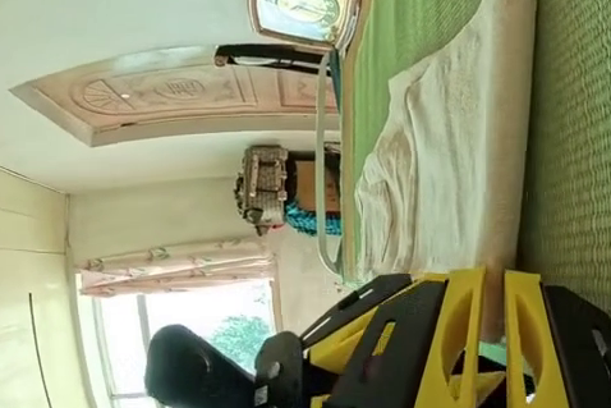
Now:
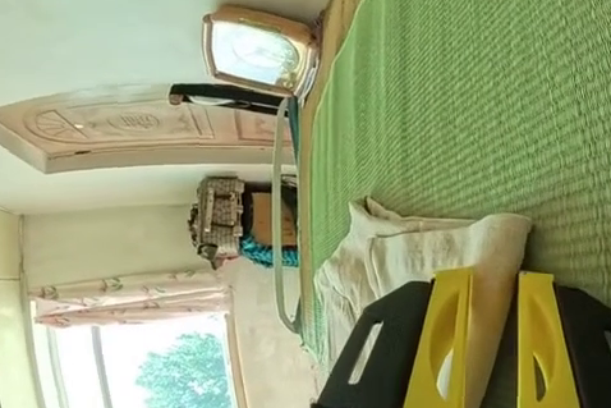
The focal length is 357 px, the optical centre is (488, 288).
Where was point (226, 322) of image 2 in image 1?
[271, 289]
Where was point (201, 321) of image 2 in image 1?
[246, 288]
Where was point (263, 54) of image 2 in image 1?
[306, 8]
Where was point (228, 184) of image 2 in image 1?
[272, 152]
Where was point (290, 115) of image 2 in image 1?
[332, 72]
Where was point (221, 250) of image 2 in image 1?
[266, 215]
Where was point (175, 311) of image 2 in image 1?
[221, 279]
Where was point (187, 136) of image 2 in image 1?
[231, 103]
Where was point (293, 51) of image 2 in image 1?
[334, 3]
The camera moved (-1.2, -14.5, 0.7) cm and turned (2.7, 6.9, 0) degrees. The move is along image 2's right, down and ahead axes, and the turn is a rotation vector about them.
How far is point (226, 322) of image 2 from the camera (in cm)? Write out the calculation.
Match in image 1: (271, 289)
Lens distortion: too large to triangulate
Depth ≈ 234.9 cm
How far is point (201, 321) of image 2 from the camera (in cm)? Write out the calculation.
Match in image 1: (246, 288)
Lens distortion: too large to triangulate
Depth ≈ 229.9 cm
